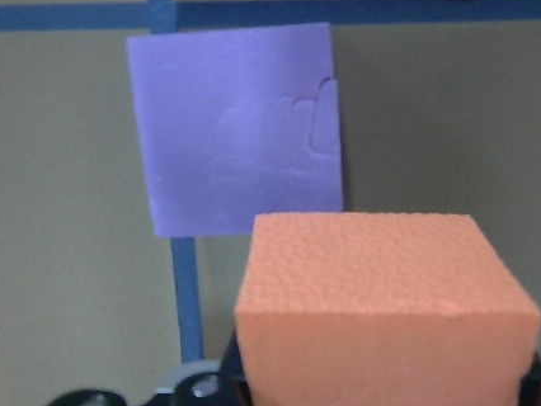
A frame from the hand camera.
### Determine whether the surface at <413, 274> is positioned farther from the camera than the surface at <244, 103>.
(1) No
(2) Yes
1

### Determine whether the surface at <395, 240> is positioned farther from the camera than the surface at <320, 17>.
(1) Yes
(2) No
2

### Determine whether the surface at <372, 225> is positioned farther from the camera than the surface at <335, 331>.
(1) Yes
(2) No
1

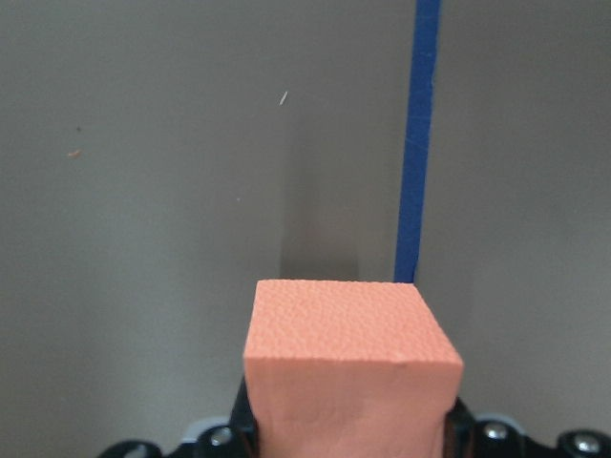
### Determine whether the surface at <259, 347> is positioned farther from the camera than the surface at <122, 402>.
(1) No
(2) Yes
1

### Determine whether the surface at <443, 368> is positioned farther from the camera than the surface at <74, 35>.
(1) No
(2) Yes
1

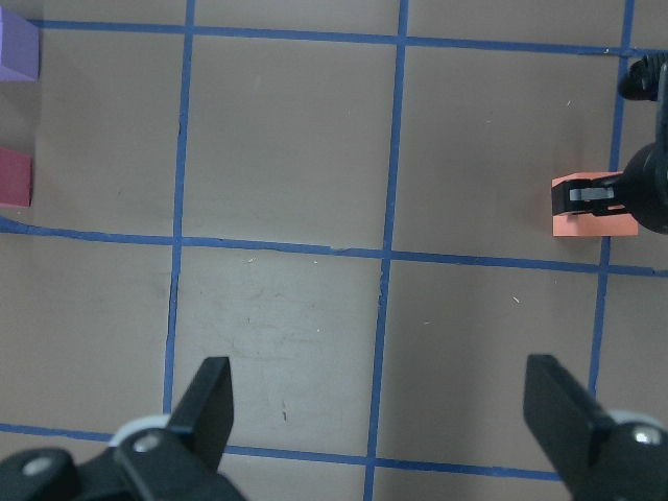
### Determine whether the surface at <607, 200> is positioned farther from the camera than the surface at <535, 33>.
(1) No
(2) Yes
1

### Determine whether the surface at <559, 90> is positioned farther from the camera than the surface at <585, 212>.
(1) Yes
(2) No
1

